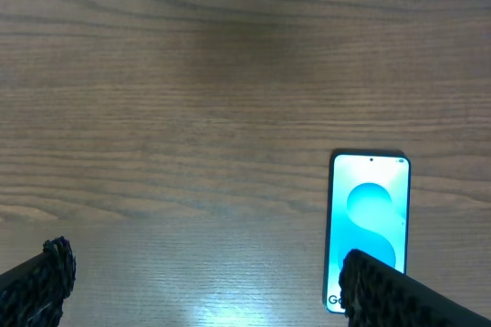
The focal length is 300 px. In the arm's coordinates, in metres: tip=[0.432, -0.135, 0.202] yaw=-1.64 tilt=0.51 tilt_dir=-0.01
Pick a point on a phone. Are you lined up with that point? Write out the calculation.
Phone: pixel (367, 220)
Going straight down, the gripper lands at: (211, 207)
Offset right in the image ≈ 0.153 m
Offset up in the image ≈ -0.010 m
Image right, in the arm's axes = (cos(yaw), sin(yaw)) = (cos(-1.64), sin(-1.64)) = (-0.069, -0.998)
Image up, in the arm's axes = (-sin(yaw), cos(yaw)) = (0.998, -0.069)
Move = offset right × image right + offset up × image up = 0.153 × (-0.069, -0.998) + (-0.010) × (0.998, -0.069) = (-0.021, -0.152) m
Goal = tip + move = (0.432, -0.135) + (-0.021, -0.152) = (0.411, -0.287) m
Distance to move = √((-0.021)² + (-0.152)²) = 0.153 m
Lined up (within 0.02 m)? 0.153 ≥ 0.02, so no
